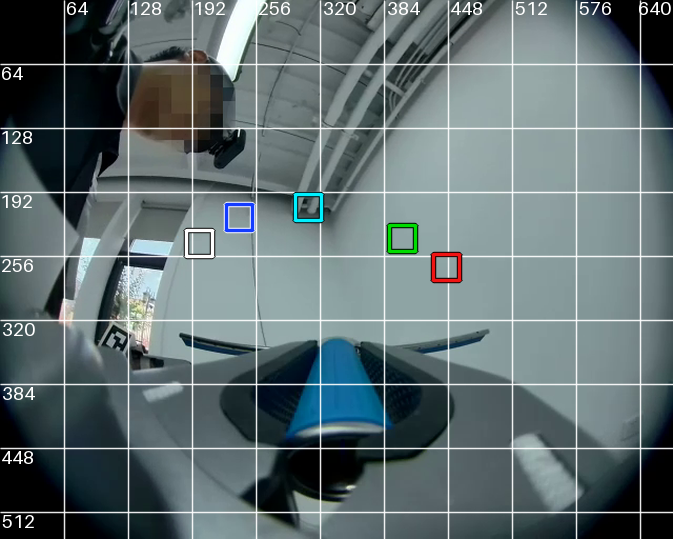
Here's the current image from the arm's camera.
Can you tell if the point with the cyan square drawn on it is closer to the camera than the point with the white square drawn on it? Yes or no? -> No.
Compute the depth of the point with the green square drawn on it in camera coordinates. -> 101.4 cm.
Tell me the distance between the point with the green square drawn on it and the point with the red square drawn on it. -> 36.4 cm.
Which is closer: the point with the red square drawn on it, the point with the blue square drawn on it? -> The point with the red square drawn on it.
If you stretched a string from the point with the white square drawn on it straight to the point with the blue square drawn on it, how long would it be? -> 45.7 cm.
